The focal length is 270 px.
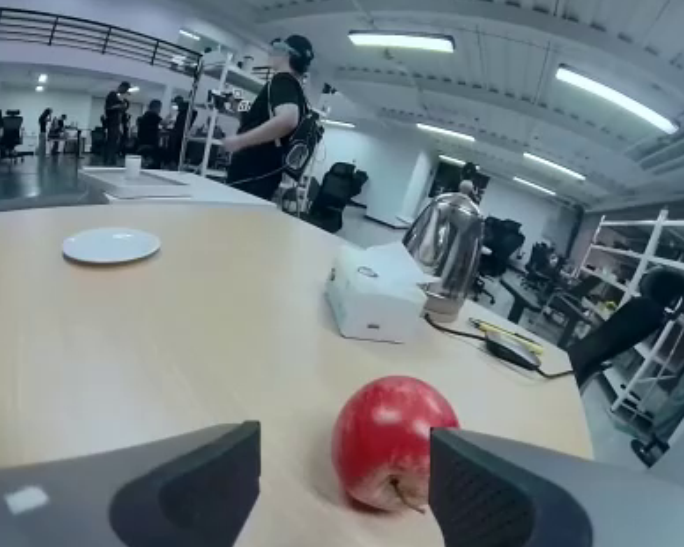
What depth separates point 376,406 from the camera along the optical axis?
0.135 meters

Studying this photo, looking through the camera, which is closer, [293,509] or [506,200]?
[293,509]

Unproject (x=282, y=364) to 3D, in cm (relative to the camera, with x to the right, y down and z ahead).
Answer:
(-5.6, 8.5, 23.8)

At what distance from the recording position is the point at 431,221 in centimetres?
43.5

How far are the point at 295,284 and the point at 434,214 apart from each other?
0.852ft

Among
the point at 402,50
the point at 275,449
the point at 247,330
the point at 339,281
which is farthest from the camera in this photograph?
the point at 402,50

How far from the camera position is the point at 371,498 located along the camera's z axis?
119 mm

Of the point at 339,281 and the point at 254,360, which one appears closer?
the point at 254,360

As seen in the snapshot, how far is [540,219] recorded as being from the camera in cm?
430.8

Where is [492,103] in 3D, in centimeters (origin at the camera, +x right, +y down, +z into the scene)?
(211.5, -245.9, 317.3)

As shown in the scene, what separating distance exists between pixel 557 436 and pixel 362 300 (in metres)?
0.286

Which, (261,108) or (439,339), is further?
(261,108)

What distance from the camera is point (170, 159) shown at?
10.220ft

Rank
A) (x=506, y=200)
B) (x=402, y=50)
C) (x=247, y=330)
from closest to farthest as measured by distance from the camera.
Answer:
(x=247, y=330) < (x=402, y=50) < (x=506, y=200)

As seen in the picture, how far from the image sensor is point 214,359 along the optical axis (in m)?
0.216

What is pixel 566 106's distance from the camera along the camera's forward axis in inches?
98.26

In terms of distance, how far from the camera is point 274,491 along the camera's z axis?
0.127 m

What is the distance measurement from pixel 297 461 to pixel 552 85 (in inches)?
157.05

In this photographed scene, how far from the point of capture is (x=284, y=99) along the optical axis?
1234mm

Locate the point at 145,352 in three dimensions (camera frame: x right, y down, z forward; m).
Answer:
(-0.171, 0.065, 0.195)

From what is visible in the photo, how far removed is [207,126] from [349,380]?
357.3 cm

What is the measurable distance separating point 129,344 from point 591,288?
3861 millimetres

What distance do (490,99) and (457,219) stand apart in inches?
162.64
